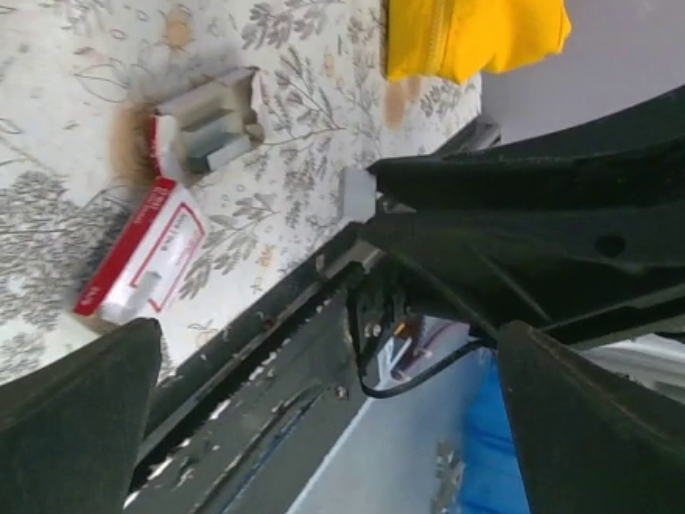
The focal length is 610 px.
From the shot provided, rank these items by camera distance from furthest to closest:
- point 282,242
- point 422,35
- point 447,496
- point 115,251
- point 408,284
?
point 447,496
point 408,284
point 422,35
point 282,242
point 115,251

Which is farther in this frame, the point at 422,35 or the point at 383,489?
the point at 383,489

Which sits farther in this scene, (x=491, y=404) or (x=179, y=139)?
(x=491, y=404)

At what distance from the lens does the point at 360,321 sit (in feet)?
1.509

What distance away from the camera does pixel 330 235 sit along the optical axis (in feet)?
1.368

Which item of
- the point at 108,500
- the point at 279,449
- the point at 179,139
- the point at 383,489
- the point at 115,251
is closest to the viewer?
the point at 108,500

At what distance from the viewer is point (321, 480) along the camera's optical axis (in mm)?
454

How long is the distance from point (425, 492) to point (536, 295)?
0.555 metres

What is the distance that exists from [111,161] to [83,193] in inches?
0.74

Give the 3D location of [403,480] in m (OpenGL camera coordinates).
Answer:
(0.064, -0.232, -0.629)

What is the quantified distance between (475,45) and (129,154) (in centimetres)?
29.6

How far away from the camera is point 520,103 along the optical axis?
73.3cm

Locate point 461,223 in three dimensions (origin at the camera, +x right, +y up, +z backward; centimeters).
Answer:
(4.0, 1.1, -20.2)

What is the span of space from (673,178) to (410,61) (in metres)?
0.265

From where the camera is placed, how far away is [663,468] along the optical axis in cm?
7.3

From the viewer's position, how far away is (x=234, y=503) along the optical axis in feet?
1.163

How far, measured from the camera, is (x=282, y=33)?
1.099ft

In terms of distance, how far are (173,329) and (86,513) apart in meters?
0.192

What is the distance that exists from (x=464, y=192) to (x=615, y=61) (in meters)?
0.542

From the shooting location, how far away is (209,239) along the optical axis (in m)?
0.307

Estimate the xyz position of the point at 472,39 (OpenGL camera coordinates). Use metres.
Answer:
(0.095, 0.159, -0.440)

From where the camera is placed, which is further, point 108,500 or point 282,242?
point 282,242

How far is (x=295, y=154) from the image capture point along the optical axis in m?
0.365
